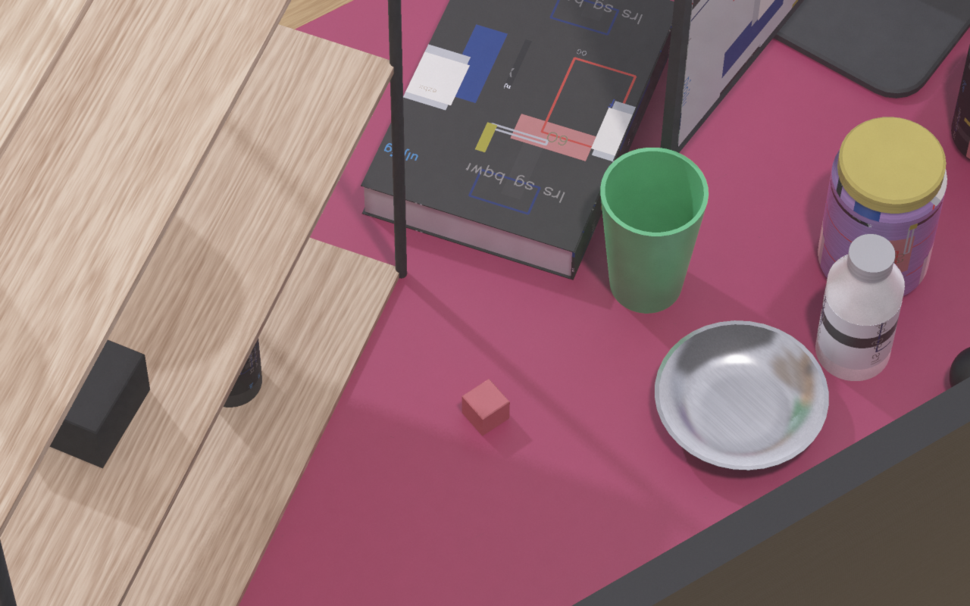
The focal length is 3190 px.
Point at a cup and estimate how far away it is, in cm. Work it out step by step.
Position in the image: (651, 225)
Endpoints: (602, 216), (695, 243)
Size in pixels = sqrt((695 - 602)^2 + (243 - 216)^2) = 97 px
Physical size: about 6.6 cm
Distance from the camera = focal length * physical size / size in pixels = 3190 * 6.6 / 97 = 217.1 cm
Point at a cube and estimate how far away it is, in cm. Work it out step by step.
Position in the image: (485, 407)
Endpoints: (473, 388), (497, 425)
Size in pixels = sqrt((497 - 473)^2 + (425 - 388)^2) = 44 px
Physical size: about 2.9 cm
Distance from the camera = focal length * physical size / size in pixels = 3190 * 2.9 / 44 = 210.2 cm
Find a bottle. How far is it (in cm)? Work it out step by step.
Position in the image: (860, 310)
Endpoints: (823, 300), (899, 314)
Size in pixels = sqrt((899 - 823)^2 + (314 - 300)^2) = 77 px
Physical size: about 5.1 cm
Distance from the camera = focal length * physical size / size in pixels = 3190 * 5.1 / 77 = 211.3 cm
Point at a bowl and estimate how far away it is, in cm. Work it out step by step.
Position in the image: (741, 395)
Endpoints: (655, 395), (827, 395)
Size in pixels = 827 - 655 = 172 px
Physical size: about 11.5 cm
Distance from the camera = focal length * physical size / size in pixels = 3190 * 11.5 / 172 = 213.3 cm
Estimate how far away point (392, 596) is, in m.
2.062
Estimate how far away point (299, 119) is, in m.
1.970
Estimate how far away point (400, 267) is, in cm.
218.4
